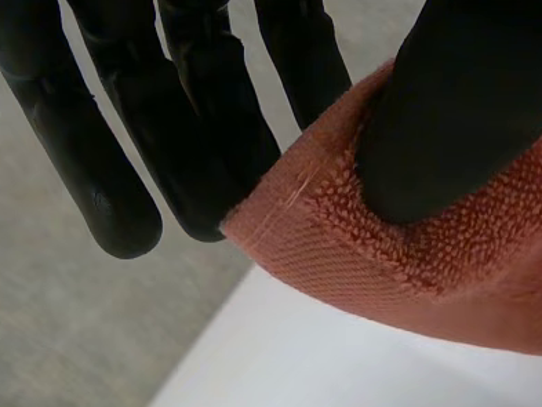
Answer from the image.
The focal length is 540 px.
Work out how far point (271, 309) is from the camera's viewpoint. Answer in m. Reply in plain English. Looking through the camera, point (271, 309) is about 0.554 m away.
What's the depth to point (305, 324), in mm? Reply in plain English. The depth of point (305, 324) is 476 mm.
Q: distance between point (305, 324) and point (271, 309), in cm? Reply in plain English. Going straight from point (305, 324) to point (271, 309) covers 8.5 cm.
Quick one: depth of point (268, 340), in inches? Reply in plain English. Point (268, 340) has a depth from the camera of 20.2 in.
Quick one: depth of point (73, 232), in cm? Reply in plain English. The distance between the lens and point (73, 232) is 62.2 cm.
